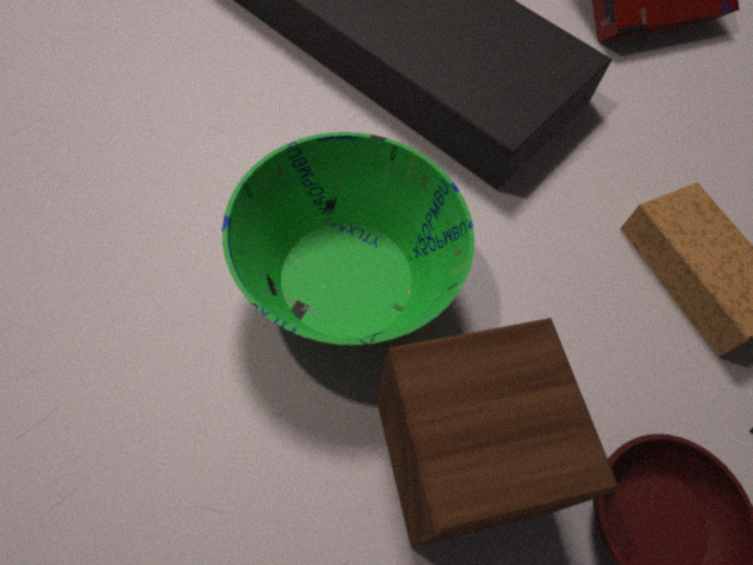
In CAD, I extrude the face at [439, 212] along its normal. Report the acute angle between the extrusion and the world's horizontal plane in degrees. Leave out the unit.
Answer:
22
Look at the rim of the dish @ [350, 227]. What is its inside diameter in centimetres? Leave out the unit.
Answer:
9.8
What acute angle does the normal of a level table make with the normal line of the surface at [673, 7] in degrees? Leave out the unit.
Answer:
37
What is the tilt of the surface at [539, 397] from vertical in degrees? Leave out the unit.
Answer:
90
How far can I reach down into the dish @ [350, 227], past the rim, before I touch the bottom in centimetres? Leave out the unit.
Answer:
4.3
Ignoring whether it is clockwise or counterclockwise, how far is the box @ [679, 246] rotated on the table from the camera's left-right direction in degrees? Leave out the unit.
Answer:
65
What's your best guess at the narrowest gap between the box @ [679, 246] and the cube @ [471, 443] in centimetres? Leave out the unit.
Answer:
9.7
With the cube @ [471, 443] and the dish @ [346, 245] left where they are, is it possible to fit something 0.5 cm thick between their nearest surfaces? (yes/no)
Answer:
yes
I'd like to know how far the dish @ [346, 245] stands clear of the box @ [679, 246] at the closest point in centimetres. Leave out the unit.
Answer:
9.8
